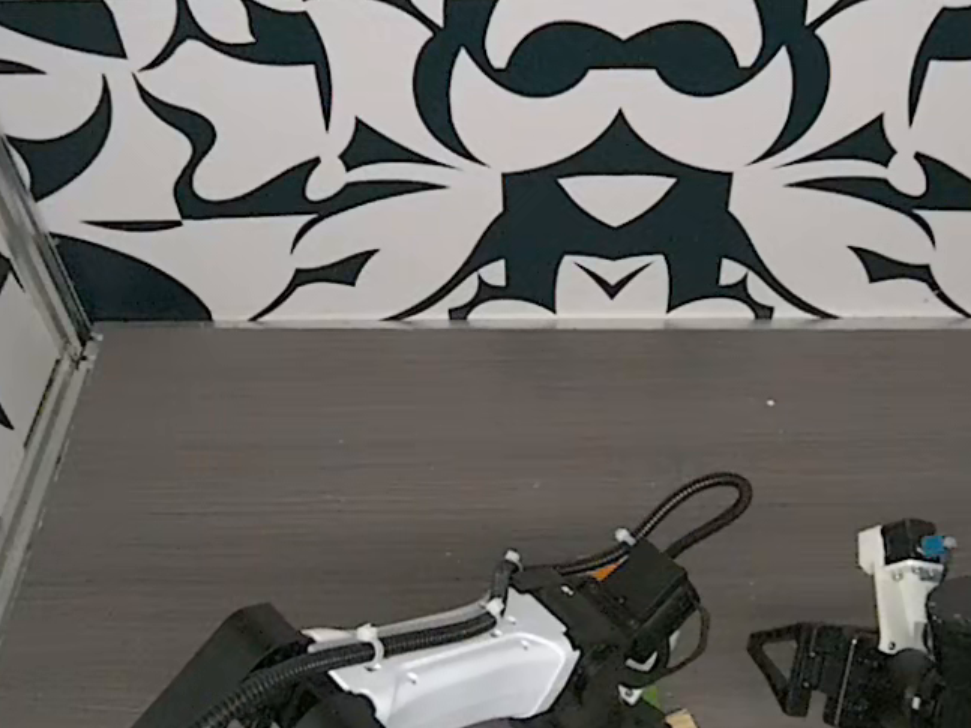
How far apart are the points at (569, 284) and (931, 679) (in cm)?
64.1
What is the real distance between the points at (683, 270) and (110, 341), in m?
0.635
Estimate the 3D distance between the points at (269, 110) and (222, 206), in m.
0.134
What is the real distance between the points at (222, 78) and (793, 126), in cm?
54.1
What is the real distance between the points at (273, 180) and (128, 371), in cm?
28.5
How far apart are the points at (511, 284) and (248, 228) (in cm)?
28.1
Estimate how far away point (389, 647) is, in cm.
56.0
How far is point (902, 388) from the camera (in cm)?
122.9
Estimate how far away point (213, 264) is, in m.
1.214
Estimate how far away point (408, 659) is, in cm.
55.6
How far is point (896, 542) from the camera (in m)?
0.785
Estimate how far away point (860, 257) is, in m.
1.225
